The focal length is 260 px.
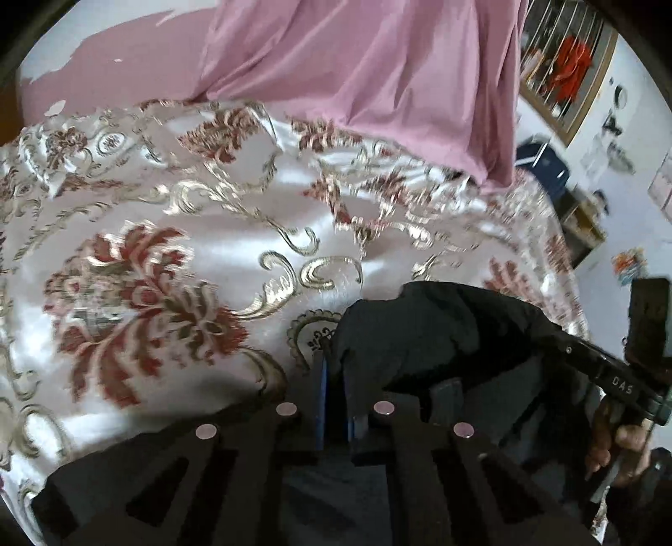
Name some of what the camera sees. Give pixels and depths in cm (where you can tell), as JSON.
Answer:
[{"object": "pink curtain", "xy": [378, 76], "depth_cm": 56.6}, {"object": "satin bedspread", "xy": [168, 235], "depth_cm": 17.7}, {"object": "black garment", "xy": [441, 336]}]

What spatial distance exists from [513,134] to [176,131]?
0.94m

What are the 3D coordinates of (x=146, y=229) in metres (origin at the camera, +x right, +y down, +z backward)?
(-0.155, -0.053, -0.173)

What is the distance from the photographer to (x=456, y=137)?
70.9cm

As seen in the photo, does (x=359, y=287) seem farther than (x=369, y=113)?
No

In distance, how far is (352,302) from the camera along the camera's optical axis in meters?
0.23

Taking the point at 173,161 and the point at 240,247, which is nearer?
the point at 240,247

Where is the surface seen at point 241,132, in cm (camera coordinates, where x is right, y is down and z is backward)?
(-15.3, -27.1, -35.9)

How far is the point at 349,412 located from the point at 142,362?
0.13 m

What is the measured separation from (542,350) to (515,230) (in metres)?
0.74

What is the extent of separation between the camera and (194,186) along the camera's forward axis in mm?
236

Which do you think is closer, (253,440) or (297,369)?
(253,440)

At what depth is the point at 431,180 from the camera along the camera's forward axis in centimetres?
57.1

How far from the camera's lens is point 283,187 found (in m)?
0.30

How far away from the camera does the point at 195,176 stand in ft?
0.80

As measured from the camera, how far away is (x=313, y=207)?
10.49 inches

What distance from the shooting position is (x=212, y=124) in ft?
1.23

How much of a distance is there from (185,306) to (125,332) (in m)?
0.05
